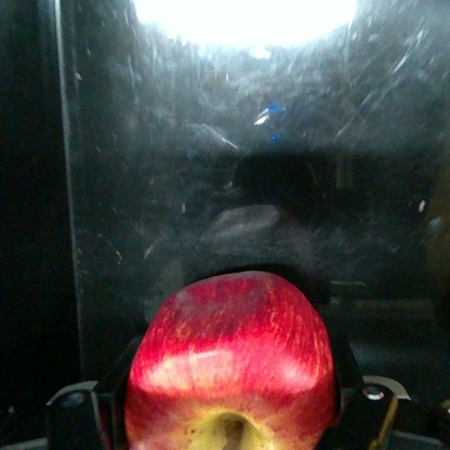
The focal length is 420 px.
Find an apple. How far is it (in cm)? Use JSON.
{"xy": [233, 373], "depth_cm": 11.6}
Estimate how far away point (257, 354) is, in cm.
11.9
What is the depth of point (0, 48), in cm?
13.3
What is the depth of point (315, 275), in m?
0.17
